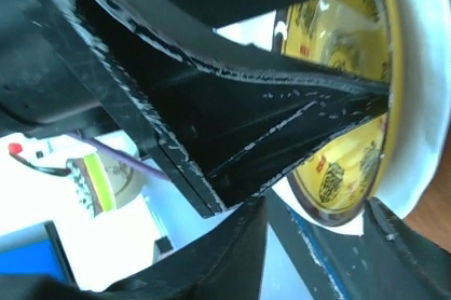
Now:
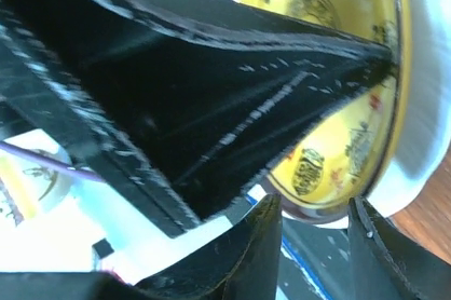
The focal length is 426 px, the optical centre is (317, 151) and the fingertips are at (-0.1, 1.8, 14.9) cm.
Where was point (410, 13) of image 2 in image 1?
[404, 56]
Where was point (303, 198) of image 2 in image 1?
[324, 204]
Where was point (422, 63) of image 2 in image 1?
[415, 96]
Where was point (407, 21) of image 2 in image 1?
[401, 62]
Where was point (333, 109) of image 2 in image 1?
[341, 132]
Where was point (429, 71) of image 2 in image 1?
[421, 104]
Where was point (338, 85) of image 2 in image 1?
[343, 113]
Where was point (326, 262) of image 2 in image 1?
[350, 271]
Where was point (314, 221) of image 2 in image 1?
[328, 226]
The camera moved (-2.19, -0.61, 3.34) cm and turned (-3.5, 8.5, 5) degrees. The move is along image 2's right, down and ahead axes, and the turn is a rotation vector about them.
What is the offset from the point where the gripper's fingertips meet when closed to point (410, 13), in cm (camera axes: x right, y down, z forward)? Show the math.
Same point in image 1: (404, 56)
Lens distortion: small
Without the rotation = (404, 56) rotated by (3.5, -8.5, -5) degrees = (331, 26)
Shift in x = 331 − 410 = -79 px
Pixels from centre = 331 − 317 = 14 px
Depth = (focal length × move right − pixels from centre × move ahead) / shift = (426 × (-2.19) − 14 × 3.34) / (-79) = (-932.94 − 46.76) / (-79) = -979.7 / (-79) = 12.4 cm
Right of the camera = (x − centre x) × depth / focal length = (410 − 317) × 12.4 / 426 = 2.7 cm
Down from the camera = (y − centre y) × depth / focal length = (13 − 151) × 12.4 / 426 = -4.0 cm
Offset = (right, down, depth) − fingertips = (2.7, -4.0, 12.4) − (-0.1, 1.8, 14.9) = (2.8, -5.8, -2.5) cm
Between the fingers? no
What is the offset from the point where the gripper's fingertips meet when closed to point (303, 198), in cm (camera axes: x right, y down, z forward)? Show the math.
Same point in image 1: (324, 204)
Lens distortion: small
Without the rotation = (324, 204) rotated by (3.5, -8.5, -5) degrees = (264, 180)
Shift in x = 264 − 303 = -39 px
Pixels from centre = 264 − 317 = -53 px
Depth = (focal length × move right − pixels from centre × move ahead) / shift = (426 × (-2.19) − (-53) × 3.34) / (-39) = (-932.94 − (-177.02)) / (-39) = -755.92 / (-39) = 19.4 cm
Right of the camera = (x − centre x) × depth / focal length = (303 − 317) × 19.4 / 426 = -0.6 cm
Down from the camera = (y − centre y) × depth / focal length = (198 − 151) × 19.4 / 426 = 2.1 cm
Offset = (right, down, depth) − fingertips = (-0.6, 2.1, 19.4) − (-0.1, 1.8, 14.9) = (-0.5, 0.3, 4.5) cm
Between the fingers? no
